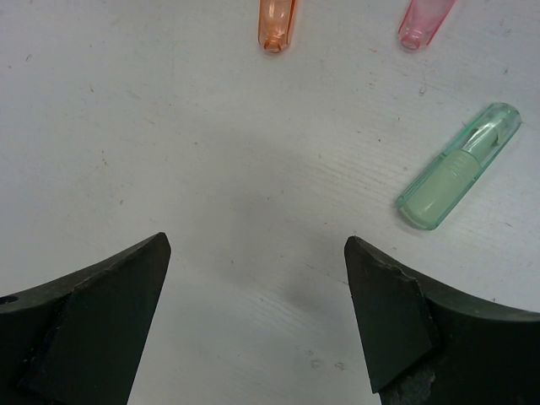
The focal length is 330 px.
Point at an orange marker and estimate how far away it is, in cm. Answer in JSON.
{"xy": [276, 13], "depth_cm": 21.2}
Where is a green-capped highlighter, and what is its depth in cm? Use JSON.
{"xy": [428, 200], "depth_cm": 19.0}
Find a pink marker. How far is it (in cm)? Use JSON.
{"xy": [424, 17], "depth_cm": 19.6}
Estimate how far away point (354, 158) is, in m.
0.210
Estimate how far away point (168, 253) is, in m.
0.156
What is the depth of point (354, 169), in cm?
21.0
